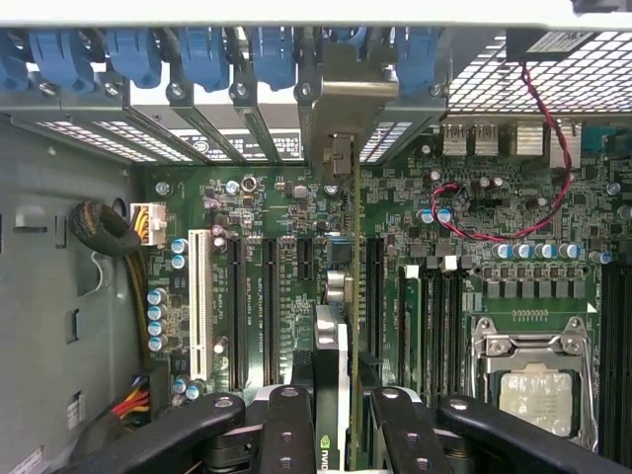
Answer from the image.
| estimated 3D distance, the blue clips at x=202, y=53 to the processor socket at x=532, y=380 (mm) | 243 |
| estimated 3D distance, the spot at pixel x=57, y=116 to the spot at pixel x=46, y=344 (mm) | 92 |
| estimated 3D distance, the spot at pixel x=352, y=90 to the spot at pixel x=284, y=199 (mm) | 124 |
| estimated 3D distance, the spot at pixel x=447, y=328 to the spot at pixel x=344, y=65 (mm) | 174 |
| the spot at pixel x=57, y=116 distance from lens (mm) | 128 |
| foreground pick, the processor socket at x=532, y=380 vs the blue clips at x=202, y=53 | blue clips |
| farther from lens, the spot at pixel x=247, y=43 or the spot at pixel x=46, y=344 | spot at pixel x=46, y=344 |
